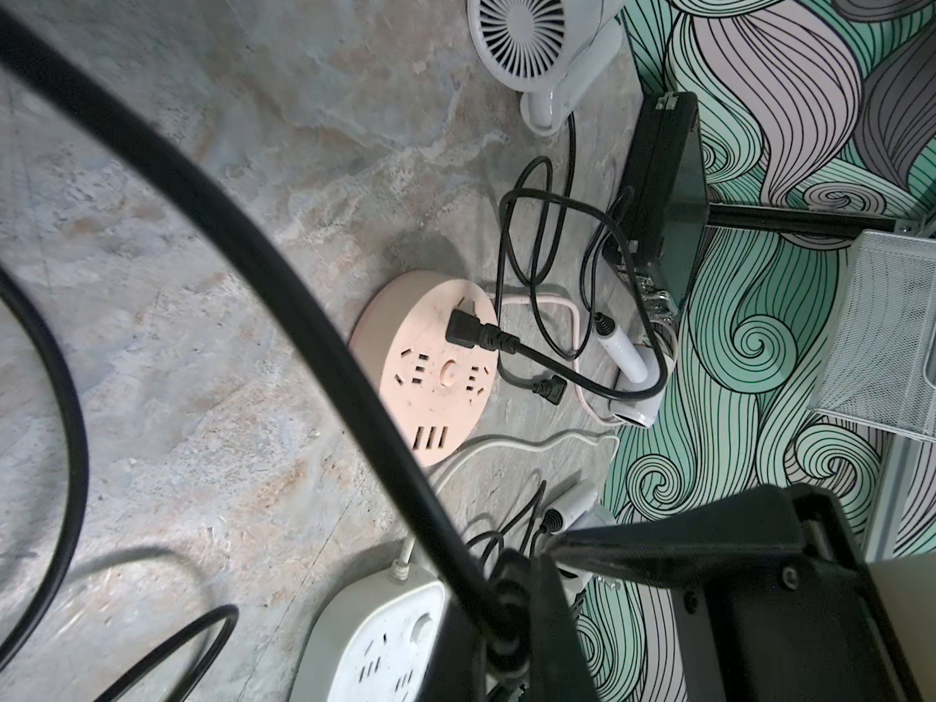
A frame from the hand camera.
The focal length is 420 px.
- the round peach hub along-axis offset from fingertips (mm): 141
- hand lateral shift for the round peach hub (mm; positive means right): -44
